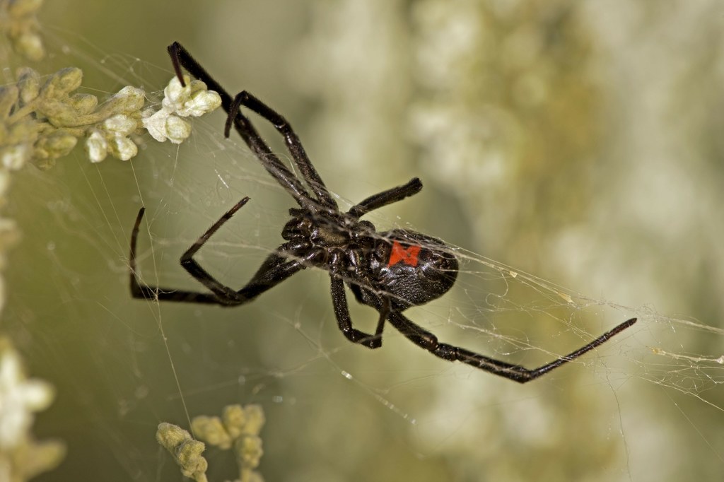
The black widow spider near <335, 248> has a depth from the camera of 0.057 meters.
